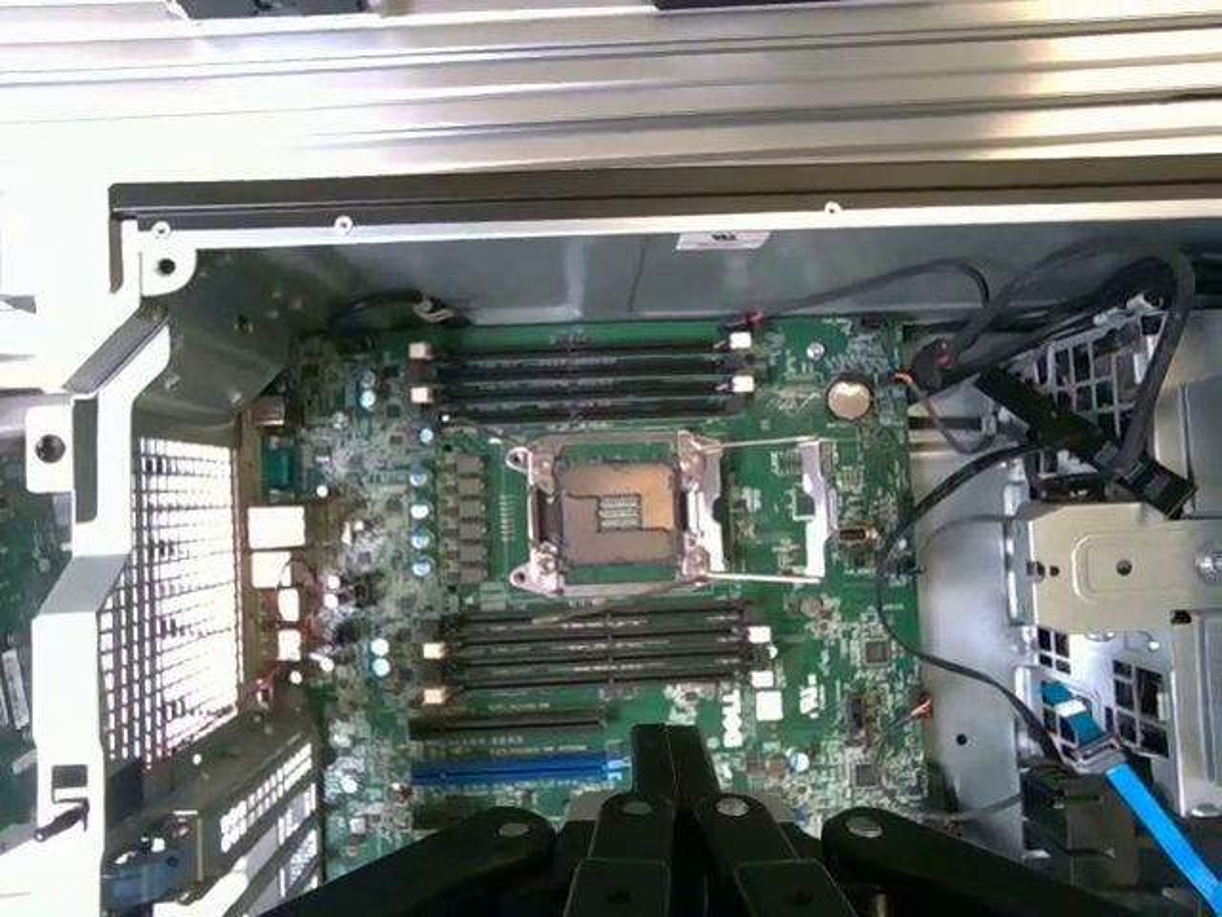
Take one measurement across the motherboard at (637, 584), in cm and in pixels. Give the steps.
Physical size ≈ 27.8 cm
Opposite edges: (276, 608), (873, 569)
Apparent size = √((873 - 276)² + (608 - 569)²) = 598 px
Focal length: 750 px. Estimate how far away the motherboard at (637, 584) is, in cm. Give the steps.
Depth = focal length × physical size / apparent size = 750 × 27.8 / 598 = 34.9 cm
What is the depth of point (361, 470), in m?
0.355
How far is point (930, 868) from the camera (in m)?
0.093
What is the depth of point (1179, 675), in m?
0.282
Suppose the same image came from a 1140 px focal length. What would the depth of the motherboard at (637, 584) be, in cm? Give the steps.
Depth = focal length × physical size / apparent size = 1140 × 27.8 / 598 = 53.0 cm
